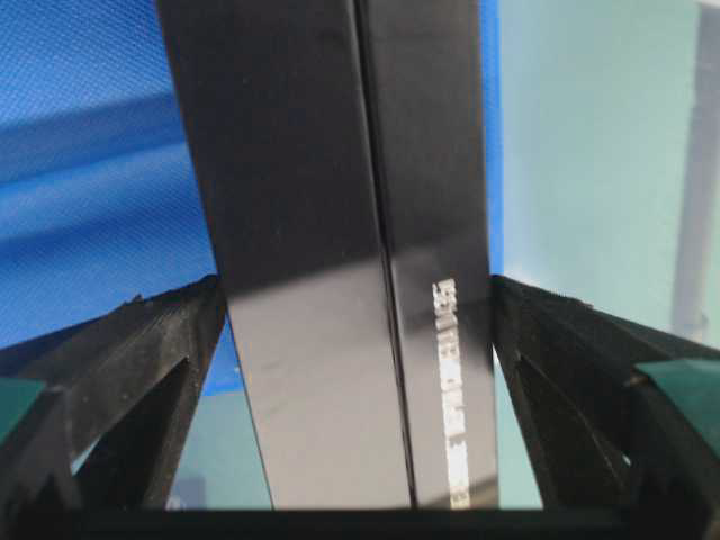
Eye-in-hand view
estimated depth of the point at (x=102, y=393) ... 104mm
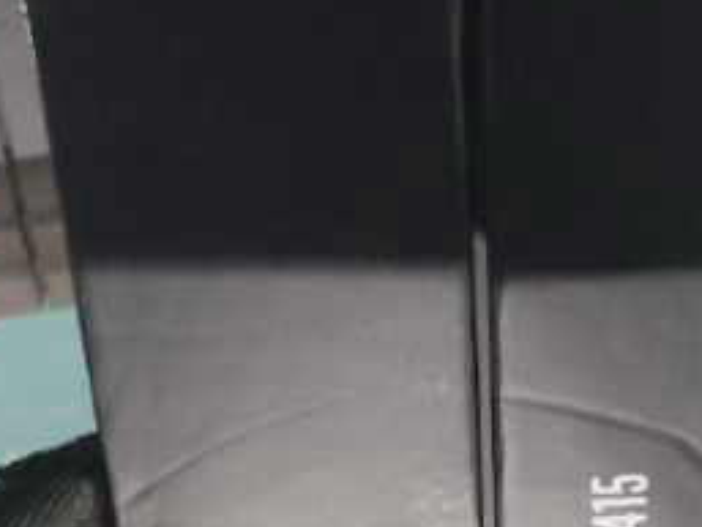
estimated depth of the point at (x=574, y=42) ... 127mm
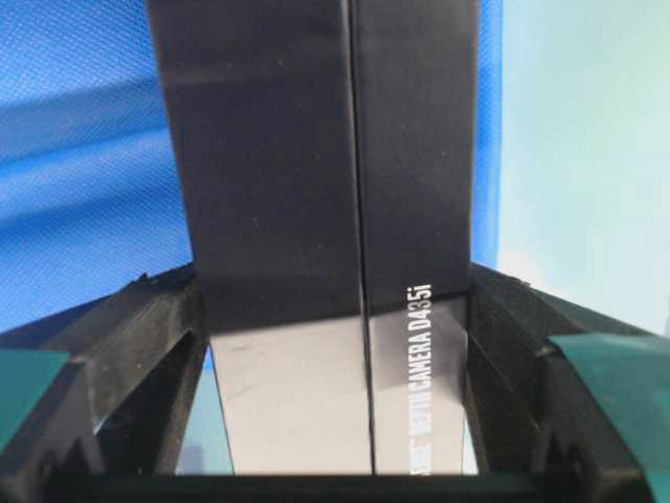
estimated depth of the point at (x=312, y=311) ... 130mm
